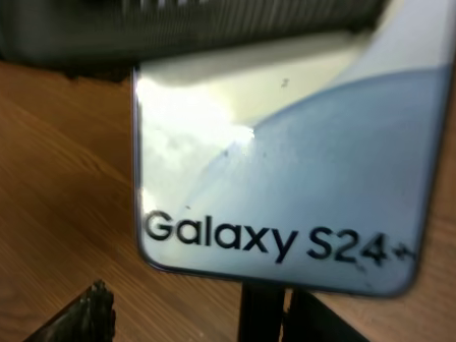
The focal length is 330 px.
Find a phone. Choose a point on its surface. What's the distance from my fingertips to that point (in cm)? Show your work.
Where the fingertips would meet: at (205, 303), depth ≈ 9.5 cm
Phone: at (288, 126), depth ≈ 6.9 cm
Forward = object depth - fingertip depth = 6.9 - 9.5 = -2.6 cm
Right of the fingertips ≈ 1.7 cm
Down from the fingertips ≈ -4.6 cm
Total distance = sqrt(forward^2 + right^2 + down^2) = sqrt((-2.6)^2 + 1.7^2 + (-4.6)^2) = 5.6 cm
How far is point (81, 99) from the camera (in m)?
0.434
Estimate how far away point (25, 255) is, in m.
0.343
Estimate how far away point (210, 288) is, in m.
0.294
